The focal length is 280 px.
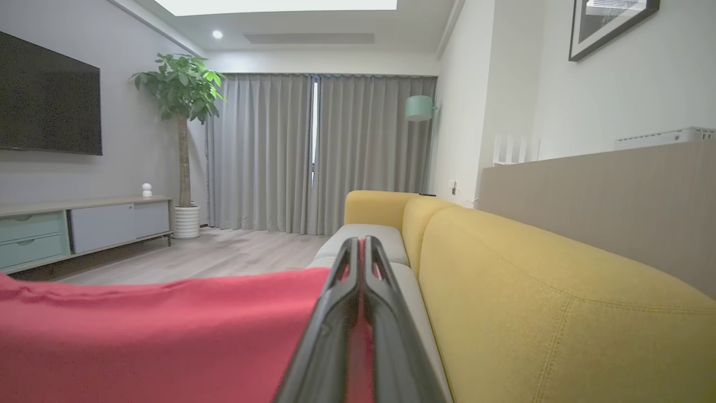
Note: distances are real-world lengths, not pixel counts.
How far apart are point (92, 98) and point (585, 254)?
10.368 feet

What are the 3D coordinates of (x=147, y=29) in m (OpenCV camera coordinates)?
(-2.099, -1.937, 2.631)

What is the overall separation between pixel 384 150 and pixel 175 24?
270.2 cm

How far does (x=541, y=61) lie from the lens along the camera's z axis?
1418 mm

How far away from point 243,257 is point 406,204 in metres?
1.583

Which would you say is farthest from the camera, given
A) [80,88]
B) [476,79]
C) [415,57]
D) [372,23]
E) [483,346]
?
[415,57]

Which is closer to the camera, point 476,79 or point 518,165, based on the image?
point 518,165

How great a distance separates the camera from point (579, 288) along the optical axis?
360mm

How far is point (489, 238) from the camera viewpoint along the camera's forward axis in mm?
672

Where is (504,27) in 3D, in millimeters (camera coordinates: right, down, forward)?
(767, -1034, 1418)

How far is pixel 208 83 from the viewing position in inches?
112.76

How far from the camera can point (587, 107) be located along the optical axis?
3.481ft

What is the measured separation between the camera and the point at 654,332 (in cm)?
31.4

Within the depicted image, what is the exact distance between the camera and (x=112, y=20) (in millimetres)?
2263

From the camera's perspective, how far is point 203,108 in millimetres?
2827

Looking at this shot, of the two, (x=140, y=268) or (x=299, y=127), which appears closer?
(x=140, y=268)

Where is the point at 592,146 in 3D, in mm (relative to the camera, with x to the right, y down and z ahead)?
(888, -294, 1020)

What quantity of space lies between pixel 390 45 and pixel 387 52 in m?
0.108

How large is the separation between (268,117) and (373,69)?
1.436 meters

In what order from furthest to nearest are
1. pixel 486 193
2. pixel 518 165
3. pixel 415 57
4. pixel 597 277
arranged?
pixel 415 57, pixel 486 193, pixel 518 165, pixel 597 277

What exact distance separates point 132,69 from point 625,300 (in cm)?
363.6

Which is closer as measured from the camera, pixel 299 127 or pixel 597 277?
pixel 597 277

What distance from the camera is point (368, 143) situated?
3424mm
